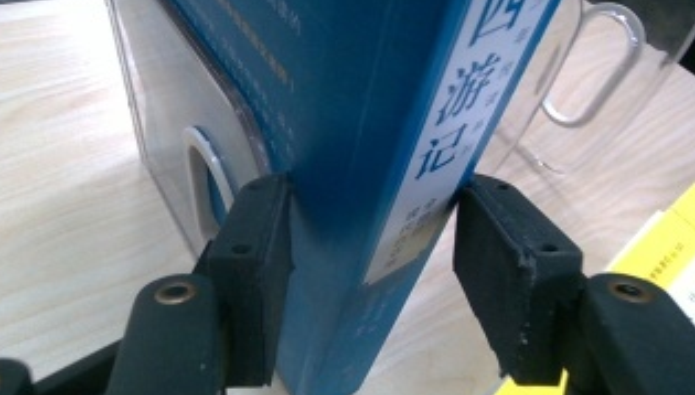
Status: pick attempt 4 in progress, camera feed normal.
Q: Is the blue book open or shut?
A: The blue book is shut.
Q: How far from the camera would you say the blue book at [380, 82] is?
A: Somewhere near 6.9 centimetres.
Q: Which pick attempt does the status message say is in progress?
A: Attempt 4
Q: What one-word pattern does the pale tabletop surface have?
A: Woodgrain
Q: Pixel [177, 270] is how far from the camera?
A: 23.3 centimetres, roughly.
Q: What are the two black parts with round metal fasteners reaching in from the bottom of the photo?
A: They are the fingers of a gripper.
